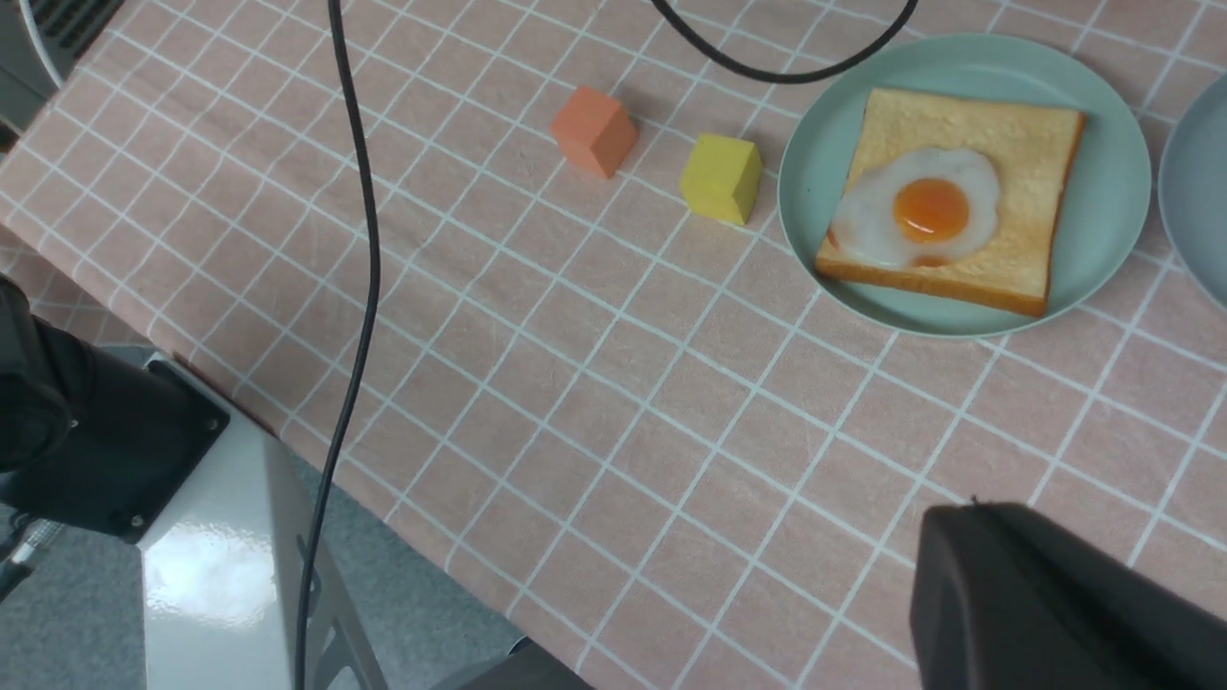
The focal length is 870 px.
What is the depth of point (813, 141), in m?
0.511
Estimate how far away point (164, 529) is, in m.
0.529
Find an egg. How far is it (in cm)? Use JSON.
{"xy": [914, 217], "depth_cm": 45.4}
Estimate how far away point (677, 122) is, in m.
0.554
